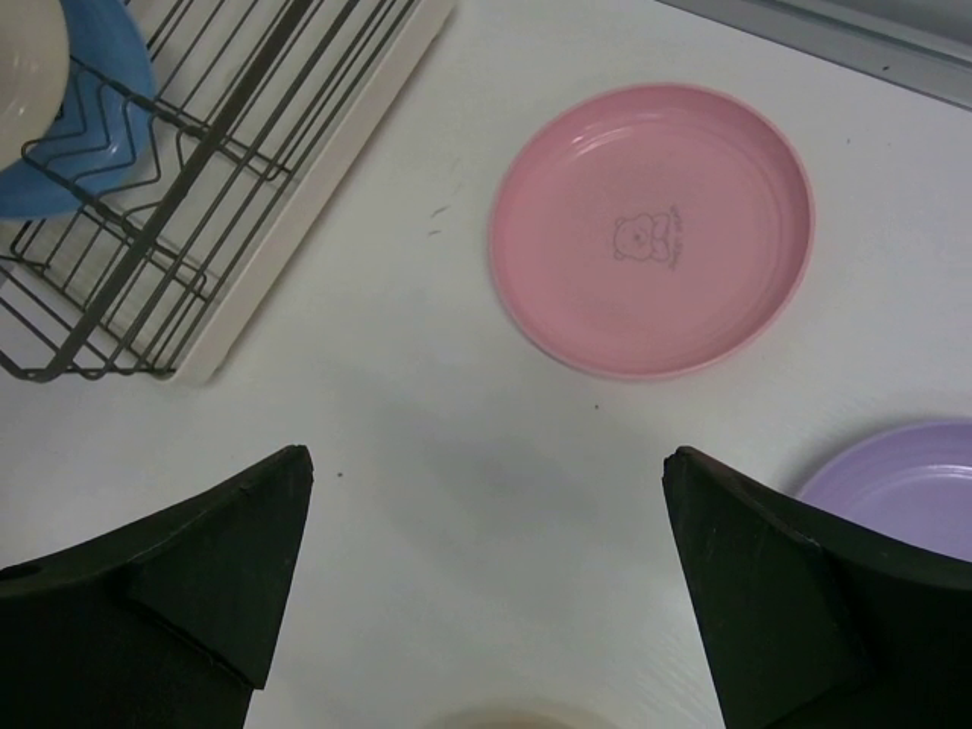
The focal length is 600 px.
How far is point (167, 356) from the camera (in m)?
0.453
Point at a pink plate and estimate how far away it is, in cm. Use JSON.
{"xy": [653, 231], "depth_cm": 39.5}
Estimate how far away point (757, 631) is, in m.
0.098
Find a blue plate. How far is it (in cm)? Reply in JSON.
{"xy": [96, 137], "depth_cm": 45.5}
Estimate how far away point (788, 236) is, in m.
0.366
